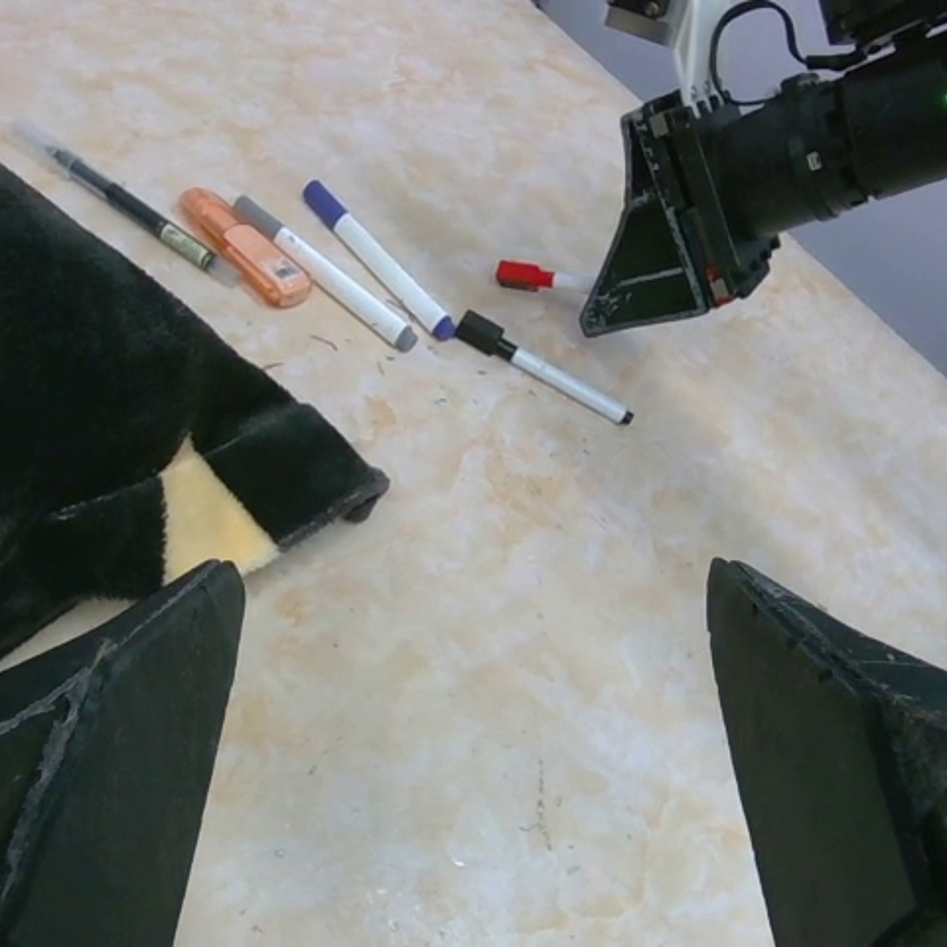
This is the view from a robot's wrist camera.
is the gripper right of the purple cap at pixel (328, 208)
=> yes
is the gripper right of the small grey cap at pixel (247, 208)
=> yes
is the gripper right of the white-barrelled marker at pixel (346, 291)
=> yes
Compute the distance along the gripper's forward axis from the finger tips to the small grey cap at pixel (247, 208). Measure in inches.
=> 12.2 inches
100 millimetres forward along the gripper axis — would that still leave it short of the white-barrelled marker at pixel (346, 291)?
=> yes
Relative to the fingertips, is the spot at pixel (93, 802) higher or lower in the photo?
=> lower
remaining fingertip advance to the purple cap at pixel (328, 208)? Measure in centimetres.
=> 33.5 centimetres
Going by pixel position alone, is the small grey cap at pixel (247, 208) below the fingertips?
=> no
